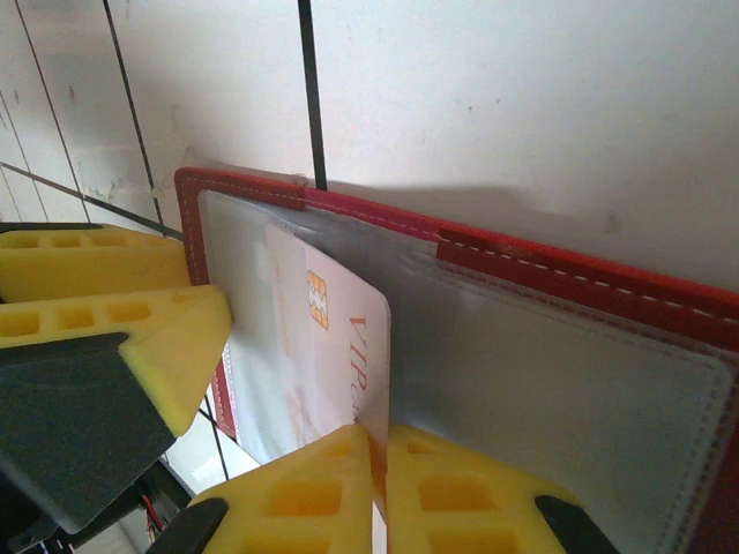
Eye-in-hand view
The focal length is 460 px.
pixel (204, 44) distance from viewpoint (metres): 0.120
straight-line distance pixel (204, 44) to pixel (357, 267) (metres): 0.075
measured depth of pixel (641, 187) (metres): 0.062
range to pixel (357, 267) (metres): 0.101
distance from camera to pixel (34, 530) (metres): 0.117
